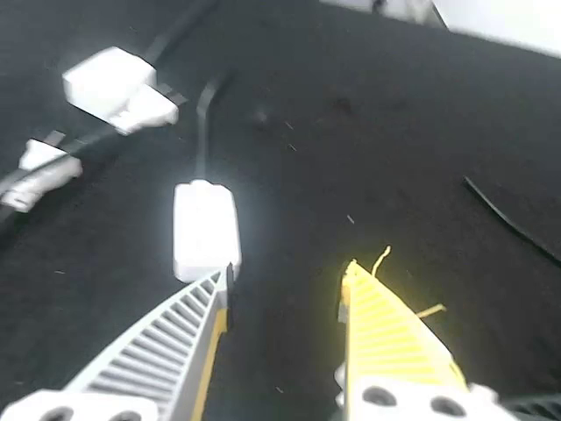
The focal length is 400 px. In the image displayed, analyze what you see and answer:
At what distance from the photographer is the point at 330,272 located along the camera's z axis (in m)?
0.224

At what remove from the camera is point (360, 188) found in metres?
0.265

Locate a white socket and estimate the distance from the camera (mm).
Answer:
(203, 229), 190 mm

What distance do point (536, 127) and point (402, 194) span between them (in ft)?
0.565

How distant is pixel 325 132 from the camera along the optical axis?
11.31 inches

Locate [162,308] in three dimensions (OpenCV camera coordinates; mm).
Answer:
(-27, 26, 101)

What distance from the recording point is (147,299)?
18.8 cm

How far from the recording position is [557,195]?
0.304 meters

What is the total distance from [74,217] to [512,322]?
0.821ft

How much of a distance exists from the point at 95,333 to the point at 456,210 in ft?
0.765

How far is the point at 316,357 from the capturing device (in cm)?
19.6

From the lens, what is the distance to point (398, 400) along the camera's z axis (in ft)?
0.232

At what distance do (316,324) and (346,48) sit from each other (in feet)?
0.838

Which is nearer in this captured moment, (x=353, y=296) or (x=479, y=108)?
(x=353, y=296)

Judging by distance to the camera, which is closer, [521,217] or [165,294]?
[165,294]

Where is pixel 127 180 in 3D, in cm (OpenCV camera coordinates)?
(-7.9, -1.4, 22.3)

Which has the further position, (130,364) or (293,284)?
(293,284)

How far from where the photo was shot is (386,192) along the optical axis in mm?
268
